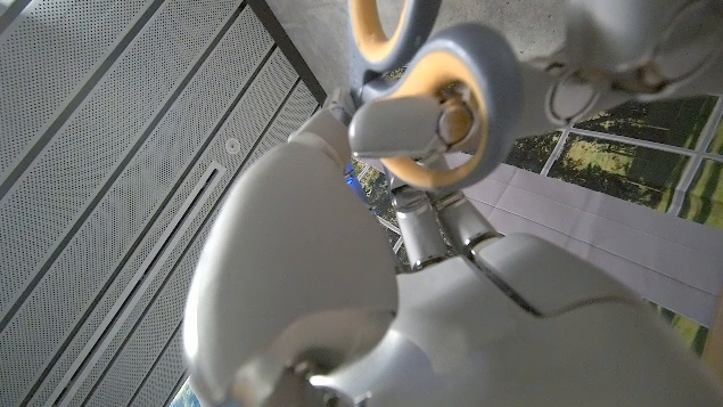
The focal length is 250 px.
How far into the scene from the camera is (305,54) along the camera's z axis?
1.39m

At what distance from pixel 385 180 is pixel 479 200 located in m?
0.24

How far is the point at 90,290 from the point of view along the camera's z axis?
999 mm

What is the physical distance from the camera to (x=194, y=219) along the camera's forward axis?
1226mm

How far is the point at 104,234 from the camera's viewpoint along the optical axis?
98.4 cm

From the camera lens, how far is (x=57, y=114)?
2.667 feet

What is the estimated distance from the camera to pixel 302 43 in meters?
1.33

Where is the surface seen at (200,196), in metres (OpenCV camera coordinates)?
(-0.790, -0.030, 1.224)

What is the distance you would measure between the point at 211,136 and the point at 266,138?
287 millimetres

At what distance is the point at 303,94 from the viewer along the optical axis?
150.4 cm

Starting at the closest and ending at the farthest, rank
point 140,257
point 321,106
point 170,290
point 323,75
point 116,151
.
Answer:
point 116,151 < point 140,257 < point 170,290 < point 323,75 < point 321,106

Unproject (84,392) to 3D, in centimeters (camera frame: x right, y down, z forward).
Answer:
(-123.8, 77.7, 108.0)

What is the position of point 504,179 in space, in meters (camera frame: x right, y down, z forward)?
(0.339, -0.051, 0.612)

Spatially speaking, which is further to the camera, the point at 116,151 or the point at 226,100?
the point at 226,100

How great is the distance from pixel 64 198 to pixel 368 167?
1.09 meters

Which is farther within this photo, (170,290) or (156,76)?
(170,290)

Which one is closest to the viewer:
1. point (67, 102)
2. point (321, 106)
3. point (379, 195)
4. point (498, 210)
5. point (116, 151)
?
point (498, 210)

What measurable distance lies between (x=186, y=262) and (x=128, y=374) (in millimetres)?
559

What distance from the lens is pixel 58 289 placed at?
3.040ft

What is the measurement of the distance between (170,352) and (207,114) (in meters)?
1.17

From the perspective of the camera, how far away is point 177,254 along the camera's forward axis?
1.22 m

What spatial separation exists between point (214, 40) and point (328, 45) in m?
0.50

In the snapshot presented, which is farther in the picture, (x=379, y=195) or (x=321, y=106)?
(x=321, y=106)
